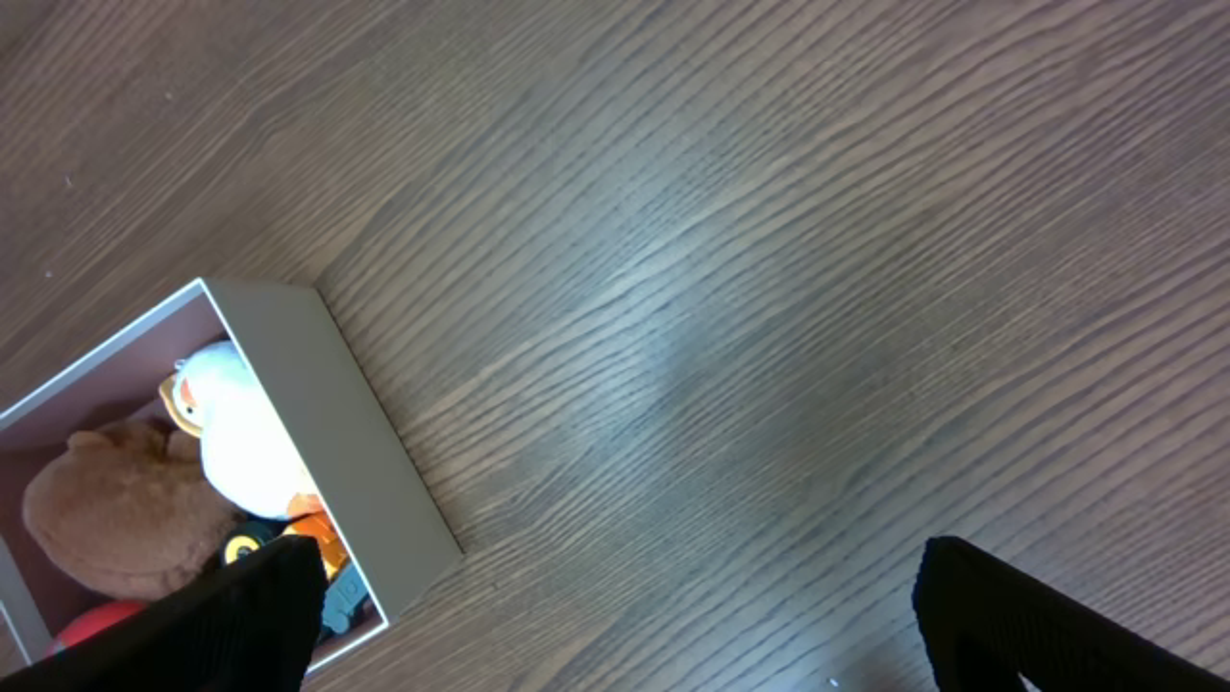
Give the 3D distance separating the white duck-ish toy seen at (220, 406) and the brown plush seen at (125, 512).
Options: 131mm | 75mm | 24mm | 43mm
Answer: 75mm
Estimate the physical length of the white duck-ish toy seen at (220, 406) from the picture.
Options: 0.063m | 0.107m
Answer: 0.107m
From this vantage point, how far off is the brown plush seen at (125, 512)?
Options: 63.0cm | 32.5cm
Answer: 32.5cm
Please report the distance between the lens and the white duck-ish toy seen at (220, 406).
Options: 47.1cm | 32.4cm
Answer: 32.4cm
